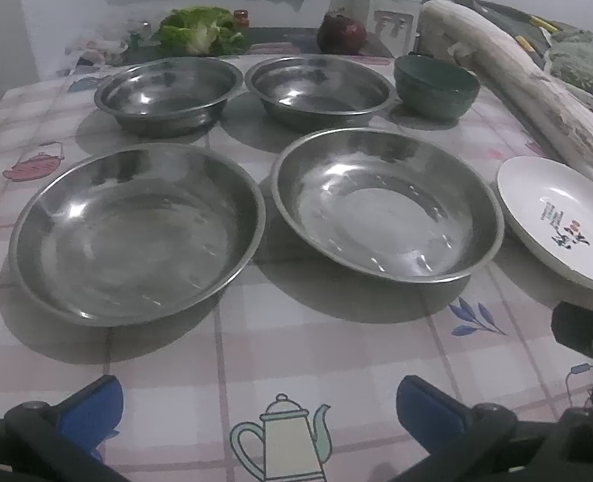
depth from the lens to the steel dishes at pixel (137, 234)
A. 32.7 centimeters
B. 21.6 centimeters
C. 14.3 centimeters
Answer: A
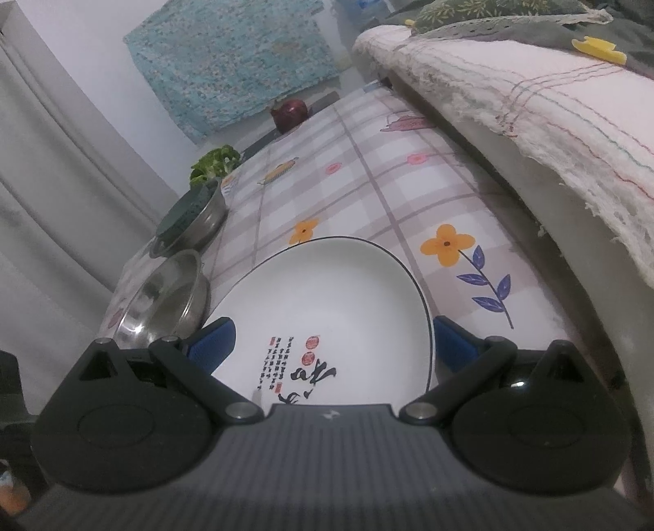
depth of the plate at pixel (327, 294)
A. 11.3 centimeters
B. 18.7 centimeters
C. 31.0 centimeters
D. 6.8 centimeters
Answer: B
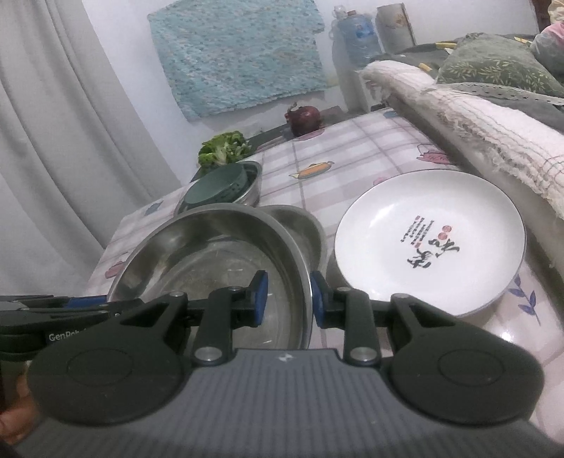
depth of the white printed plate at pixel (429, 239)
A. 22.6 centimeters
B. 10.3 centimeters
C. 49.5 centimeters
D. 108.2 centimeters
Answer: A
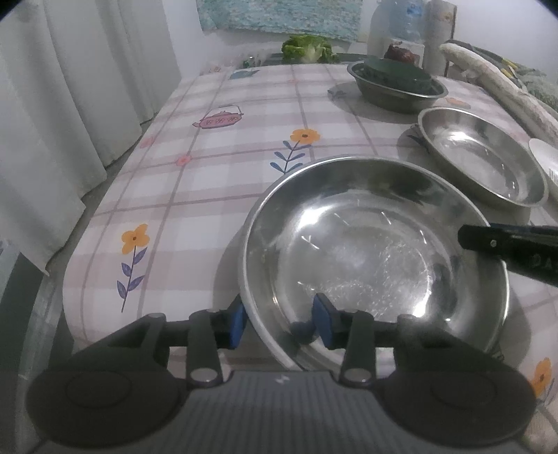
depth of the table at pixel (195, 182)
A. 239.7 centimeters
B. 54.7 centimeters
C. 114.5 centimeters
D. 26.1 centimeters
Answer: D
